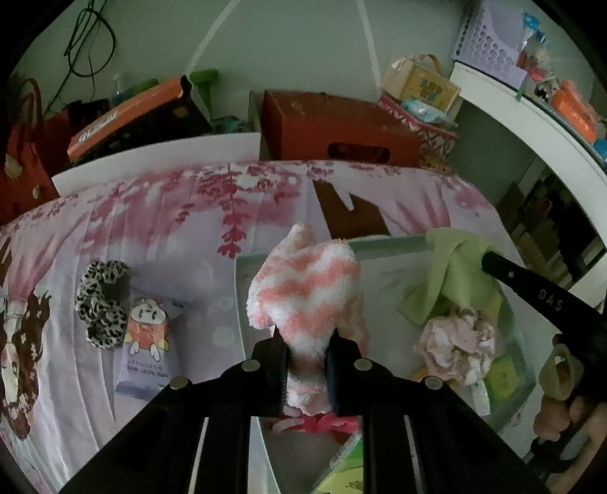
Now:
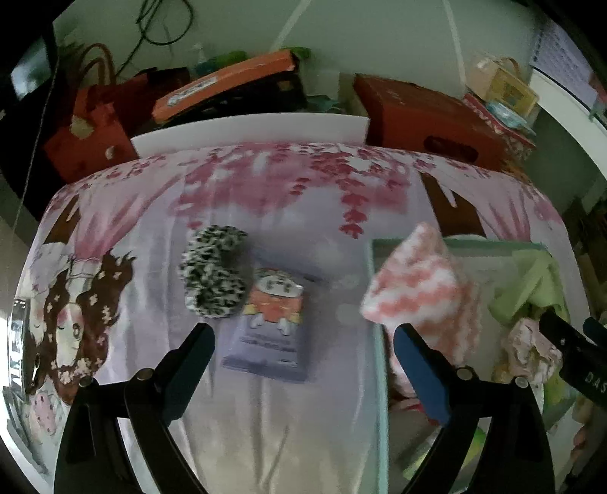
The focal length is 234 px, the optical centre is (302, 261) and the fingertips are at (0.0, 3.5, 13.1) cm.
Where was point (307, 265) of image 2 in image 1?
[182, 291]
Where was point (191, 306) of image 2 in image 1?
[87, 338]
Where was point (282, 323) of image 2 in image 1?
[153, 349]
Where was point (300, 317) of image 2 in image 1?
[166, 343]
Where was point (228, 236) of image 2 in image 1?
[110, 270]
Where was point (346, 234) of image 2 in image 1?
[223, 255]
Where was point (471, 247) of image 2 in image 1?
[371, 248]
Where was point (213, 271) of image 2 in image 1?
[96, 304]
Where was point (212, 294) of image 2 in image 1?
[101, 325]
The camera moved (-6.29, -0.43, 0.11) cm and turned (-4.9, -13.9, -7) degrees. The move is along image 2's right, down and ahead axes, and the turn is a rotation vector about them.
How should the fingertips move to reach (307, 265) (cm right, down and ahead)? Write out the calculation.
Same point in image 1: (182, 291)
Lens distortion: too large to triangulate
Depth by eye ≈ 20.8 cm
Right of the camera = (x - centre x) * depth / focal length = (307 - 302) * 20.8 / 234 = 0.4 cm
Down from the camera = (y - centre y) * depth / focal length = (265 - 261) * 20.8 / 234 = 0.4 cm
Offset = (right, down, depth) - fingertips = (0.4, 0.4, 20.8) - (0.0, 3.5, 13.1) = (0.4, -3.1, 7.7) cm
Between the fingers? no
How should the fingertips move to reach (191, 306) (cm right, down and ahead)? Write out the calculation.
Same point in image 1: (87, 338)
Lens distortion: too large to triangulate
Depth by eye ≈ 17.1 cm
Right of the camera ≈ -9.0 cm
Down from the camera ≈ 3.6 cm
Offset = (right, down, depth) - fingertips = (-9.0, 3.6, 17.1) - (0.0, 3.5, 13.1) = (-9.0, 0.1, 4.0) cm
Between the fingers? no
